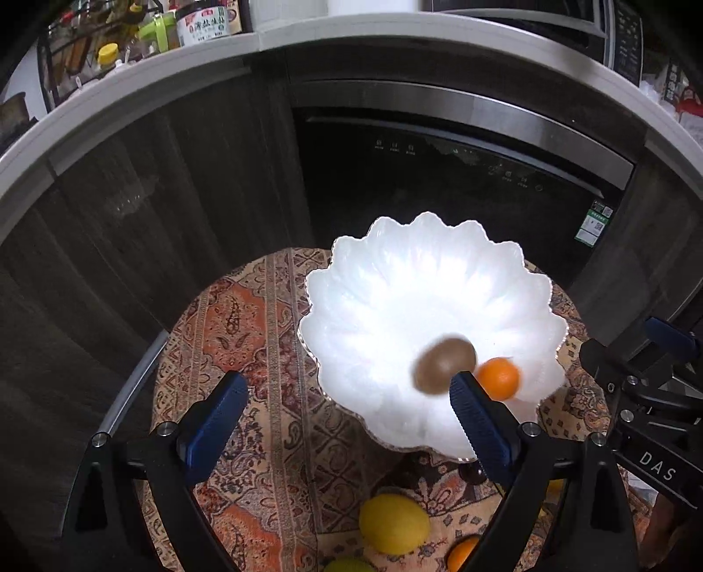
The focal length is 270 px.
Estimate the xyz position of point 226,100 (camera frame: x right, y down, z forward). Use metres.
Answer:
(-0.201, -0.329, 0.326)

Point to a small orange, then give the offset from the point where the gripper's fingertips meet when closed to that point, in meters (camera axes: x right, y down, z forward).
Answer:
(498, 378), offset (0.144, 0.041, 0.092)

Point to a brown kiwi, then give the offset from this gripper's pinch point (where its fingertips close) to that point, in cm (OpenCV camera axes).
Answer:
(444, 365), offset (8.7, 2.5, 9.7)

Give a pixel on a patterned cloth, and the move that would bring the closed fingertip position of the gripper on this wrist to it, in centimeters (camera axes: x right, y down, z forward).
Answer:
(246,334), offset (-12.8, 1.0, 19.3)

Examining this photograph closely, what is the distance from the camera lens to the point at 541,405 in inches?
9.32

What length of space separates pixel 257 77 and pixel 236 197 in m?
0.240

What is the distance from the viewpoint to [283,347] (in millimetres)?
311

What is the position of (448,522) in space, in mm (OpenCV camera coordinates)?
(96, 214, 181)

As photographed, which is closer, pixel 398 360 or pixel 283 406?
pixel 283 406

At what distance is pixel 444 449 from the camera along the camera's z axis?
187mm

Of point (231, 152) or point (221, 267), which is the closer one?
point (231, 152)

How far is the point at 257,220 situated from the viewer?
0.532 meters

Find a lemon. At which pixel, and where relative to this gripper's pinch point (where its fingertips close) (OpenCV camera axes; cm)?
(393, 523), offset (3.5, 13.9, 2.4)

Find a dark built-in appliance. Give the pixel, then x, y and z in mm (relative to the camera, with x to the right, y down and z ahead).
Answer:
(439,175), at (153, -206, 402)

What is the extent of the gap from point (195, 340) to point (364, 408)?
9.51 inches

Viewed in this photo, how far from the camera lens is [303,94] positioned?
0.378 meters

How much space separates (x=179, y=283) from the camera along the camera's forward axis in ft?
1.310

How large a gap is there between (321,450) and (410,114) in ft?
1.527

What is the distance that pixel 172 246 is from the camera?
360mm

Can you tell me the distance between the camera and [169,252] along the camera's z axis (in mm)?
358

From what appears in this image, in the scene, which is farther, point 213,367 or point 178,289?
point 178,289

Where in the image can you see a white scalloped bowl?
[418, 281]

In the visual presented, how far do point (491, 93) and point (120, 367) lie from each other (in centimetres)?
69.5
